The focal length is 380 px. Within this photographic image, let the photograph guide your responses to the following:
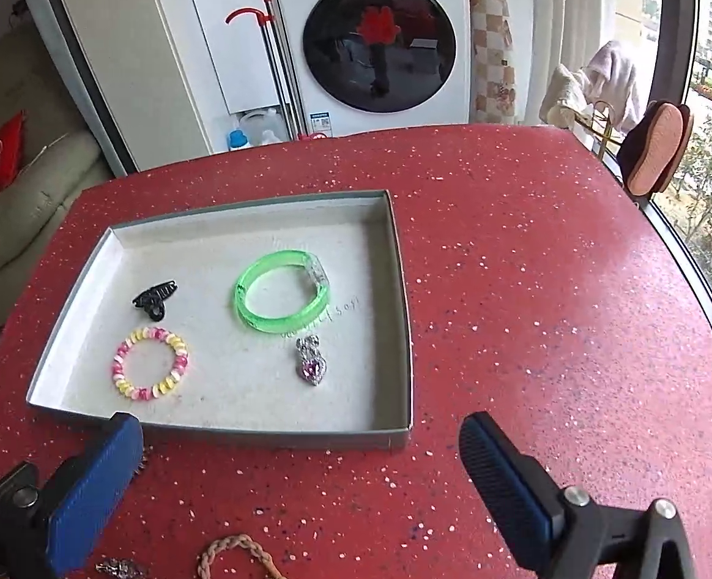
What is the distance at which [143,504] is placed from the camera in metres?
0.192

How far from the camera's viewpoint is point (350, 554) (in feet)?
0.574

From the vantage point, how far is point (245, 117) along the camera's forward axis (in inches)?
48.80

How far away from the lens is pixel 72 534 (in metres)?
0.050

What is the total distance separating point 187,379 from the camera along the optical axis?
0.822 feet

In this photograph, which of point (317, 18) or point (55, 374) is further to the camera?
point (317, 18)

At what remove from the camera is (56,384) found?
23.8 cm

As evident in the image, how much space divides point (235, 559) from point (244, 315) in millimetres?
173

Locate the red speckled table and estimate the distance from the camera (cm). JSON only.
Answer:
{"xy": [523, 320], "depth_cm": 26.9}

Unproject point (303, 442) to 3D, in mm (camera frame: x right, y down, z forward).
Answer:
(-28, 87, 201)

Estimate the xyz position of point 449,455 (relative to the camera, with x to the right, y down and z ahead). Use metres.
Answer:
(0.060, 0.100, 0.211)

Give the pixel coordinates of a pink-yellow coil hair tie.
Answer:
(150, 363)

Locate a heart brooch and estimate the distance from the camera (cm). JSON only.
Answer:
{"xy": [311, 360], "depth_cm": 24.6}

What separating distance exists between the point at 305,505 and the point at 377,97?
1264 mm

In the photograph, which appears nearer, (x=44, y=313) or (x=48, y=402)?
(x=48, y=402)

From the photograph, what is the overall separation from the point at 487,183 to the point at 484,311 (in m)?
0.173

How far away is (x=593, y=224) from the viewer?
333mm

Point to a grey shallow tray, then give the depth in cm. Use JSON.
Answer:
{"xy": [218, 431], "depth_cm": 19.1}

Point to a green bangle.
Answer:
(282, 293)

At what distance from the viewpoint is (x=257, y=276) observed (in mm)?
306

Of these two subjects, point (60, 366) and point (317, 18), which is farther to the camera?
point (317, 18)

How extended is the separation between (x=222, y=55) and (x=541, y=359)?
1.280 m

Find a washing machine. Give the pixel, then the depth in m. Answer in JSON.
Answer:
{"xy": [370, 26], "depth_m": 0.976}
